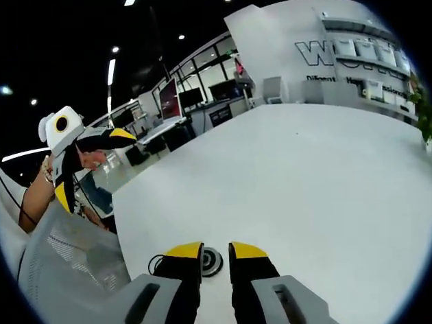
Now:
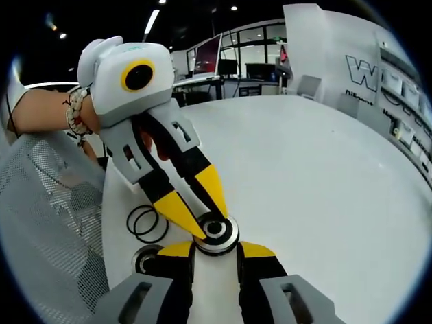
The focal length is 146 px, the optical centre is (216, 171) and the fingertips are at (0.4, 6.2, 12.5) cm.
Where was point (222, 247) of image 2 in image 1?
[212, 270]
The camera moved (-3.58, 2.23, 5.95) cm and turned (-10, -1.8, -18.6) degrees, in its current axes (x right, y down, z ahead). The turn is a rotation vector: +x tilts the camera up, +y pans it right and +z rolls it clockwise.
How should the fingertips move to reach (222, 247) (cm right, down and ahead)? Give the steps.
Match in image 1: (212, 270)
Lens distortion: too large to triangulate
Depth by eye ≈ 10.8 cm
Right of the camera ≈ 0.5 cm
Down from the camera ≈ 6.2 cm
From the fingertips = (right, down, depth) − fingertips = (0.5, 6.2, 10.8) − (0.4, 6.2, 12.5) = (0.1, 0.0, -1.7) cm
Would the fingertips close on that exact spot? yes
